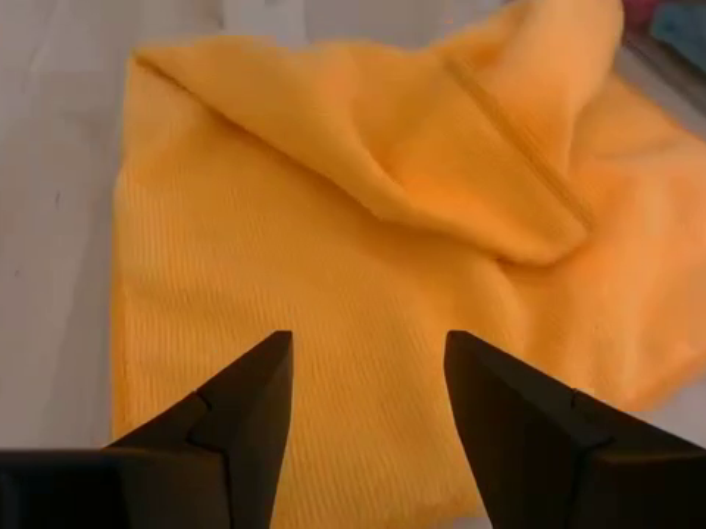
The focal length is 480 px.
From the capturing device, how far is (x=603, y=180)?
0.214 metres

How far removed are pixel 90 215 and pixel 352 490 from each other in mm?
141

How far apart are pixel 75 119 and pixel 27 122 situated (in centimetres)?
2.1

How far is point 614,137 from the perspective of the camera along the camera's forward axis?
23.7 centimetres

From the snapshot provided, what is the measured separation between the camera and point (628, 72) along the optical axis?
0.275 meters

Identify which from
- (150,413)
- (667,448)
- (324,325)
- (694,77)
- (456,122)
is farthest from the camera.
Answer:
(694,77)

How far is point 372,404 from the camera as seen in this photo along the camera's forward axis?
150 mm

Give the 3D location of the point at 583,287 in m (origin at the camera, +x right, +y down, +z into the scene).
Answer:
(0.084, 0.008, 0.178)

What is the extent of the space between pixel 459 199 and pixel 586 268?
5.3 centimetres

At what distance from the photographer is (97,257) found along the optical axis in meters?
0.172

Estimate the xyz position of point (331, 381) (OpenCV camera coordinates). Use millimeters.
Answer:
(-7, 37, 153)

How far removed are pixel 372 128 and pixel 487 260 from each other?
0.069 m

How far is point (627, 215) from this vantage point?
20.0 centimetres

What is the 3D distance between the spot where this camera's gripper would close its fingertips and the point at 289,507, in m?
0.058

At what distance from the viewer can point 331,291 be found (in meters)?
0.171

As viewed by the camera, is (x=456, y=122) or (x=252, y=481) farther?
(x=456, y=122)

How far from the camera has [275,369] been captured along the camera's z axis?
0.083 m

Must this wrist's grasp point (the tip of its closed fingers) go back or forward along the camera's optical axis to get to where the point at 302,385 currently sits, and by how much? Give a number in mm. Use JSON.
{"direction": "forward", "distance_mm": 42}

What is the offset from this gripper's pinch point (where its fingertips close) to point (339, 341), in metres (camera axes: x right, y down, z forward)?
(-0.010, 0.007, 0.051)

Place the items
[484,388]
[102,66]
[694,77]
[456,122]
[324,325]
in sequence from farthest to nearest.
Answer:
1. [694,77]
2. [102,66]
3. [456,122]
4. [324,325]
5. [484,388]

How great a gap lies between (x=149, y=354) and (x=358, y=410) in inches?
2.76

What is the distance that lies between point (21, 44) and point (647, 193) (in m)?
0.310

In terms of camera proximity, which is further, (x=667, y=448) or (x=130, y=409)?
(x=130, y=409)

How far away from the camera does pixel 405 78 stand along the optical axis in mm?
199

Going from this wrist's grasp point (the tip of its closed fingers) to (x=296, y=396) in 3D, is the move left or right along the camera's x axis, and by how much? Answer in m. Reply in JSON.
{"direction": "left", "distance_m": 0.023}

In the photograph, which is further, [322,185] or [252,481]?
[322,185]

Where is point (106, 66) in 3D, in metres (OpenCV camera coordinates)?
(-0.124, -0.100, 0.234)
